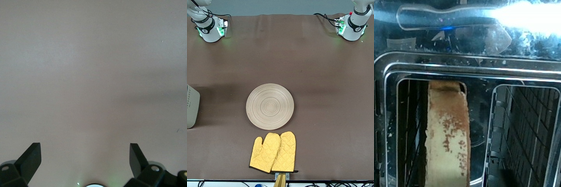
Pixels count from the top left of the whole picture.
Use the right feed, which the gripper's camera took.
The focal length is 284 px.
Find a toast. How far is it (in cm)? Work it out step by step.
Pixel: (446, 156)
Edges: (426, 165), (470, 166)
Span in pixels = sqrt((470 - 426)**2 + (166 - 165)**2) = 44 px
Actual span ~ 1.9 cm
Depth = focal length * actual span / span in pixels = 284 * 1.9 / 44 = 12.3 cm
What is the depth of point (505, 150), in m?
0.303
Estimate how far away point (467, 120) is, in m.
0.135
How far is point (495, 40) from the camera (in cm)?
14.1
